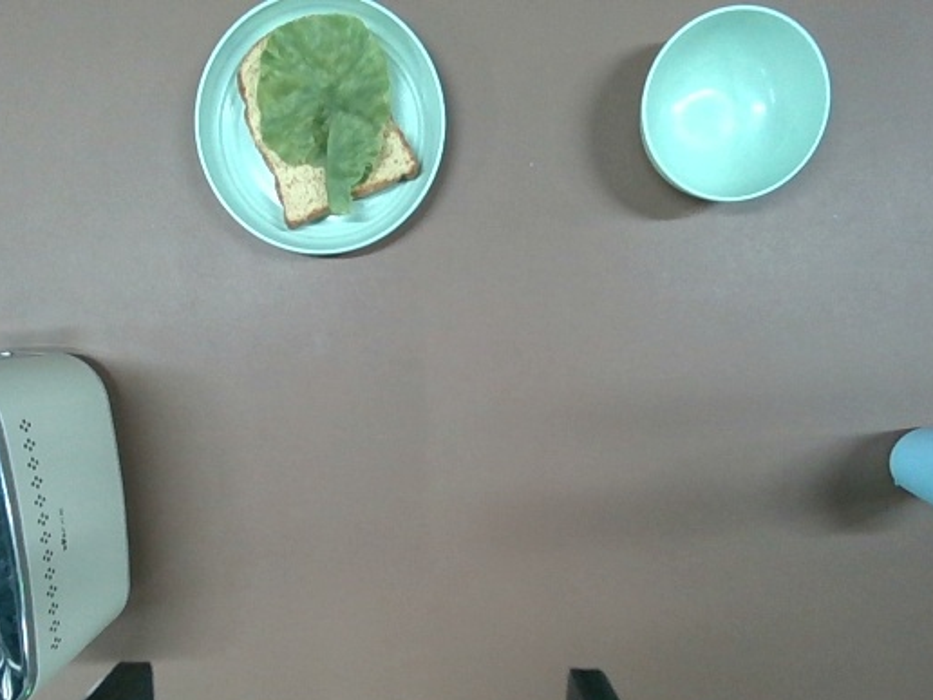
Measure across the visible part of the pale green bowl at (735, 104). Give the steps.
True size ~ 13.3 cm
Edge pixels: (642, 103), (829, 103)
Size in the image = 829 - 642 = 187 px
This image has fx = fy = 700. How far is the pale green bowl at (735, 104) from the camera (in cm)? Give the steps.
Distance = focal length * true size / size in the image = 700 * 13.3 / 187 = 49.8 cm
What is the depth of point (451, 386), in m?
0.60
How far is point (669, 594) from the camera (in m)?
0.63
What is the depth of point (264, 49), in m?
0.54
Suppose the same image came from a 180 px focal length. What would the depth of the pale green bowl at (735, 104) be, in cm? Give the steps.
Distance = focal length * true size / size in the image = 180 * 13.3 / 187 = 12.8 cm
